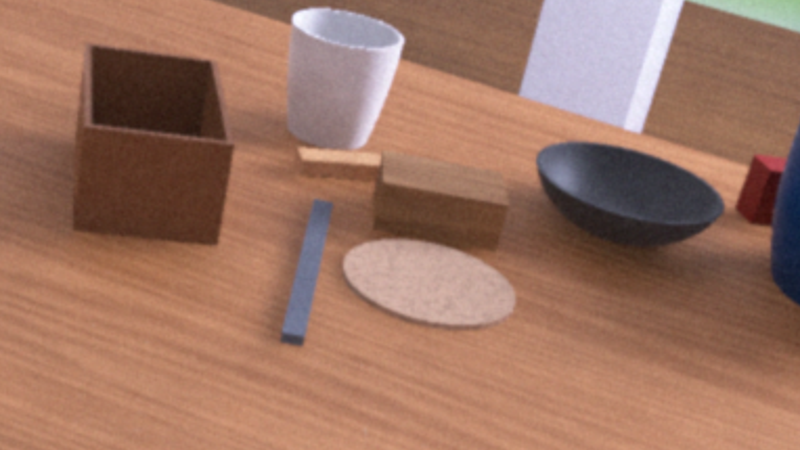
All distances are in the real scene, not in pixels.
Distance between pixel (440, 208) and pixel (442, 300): 9 centimeters
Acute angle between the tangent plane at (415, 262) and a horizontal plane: 0 deg
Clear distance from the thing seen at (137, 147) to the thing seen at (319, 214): 5 centimeters
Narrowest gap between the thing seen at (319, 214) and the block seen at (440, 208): 3 centimeters
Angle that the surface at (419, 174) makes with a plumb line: 90 deg
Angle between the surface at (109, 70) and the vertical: 0 deg
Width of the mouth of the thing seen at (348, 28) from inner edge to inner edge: 7 centimeters
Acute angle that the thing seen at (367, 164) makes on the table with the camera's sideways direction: 17 deg
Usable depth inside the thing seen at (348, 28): 8 centimeters
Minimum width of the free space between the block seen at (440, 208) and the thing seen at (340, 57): 7 centimeters
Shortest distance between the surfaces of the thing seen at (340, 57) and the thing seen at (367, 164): 3 centimeters
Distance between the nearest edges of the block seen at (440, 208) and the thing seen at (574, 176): 3 centimeters
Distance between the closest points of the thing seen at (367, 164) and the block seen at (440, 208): 2 centimeters
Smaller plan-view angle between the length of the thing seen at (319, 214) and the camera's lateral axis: 88 deg
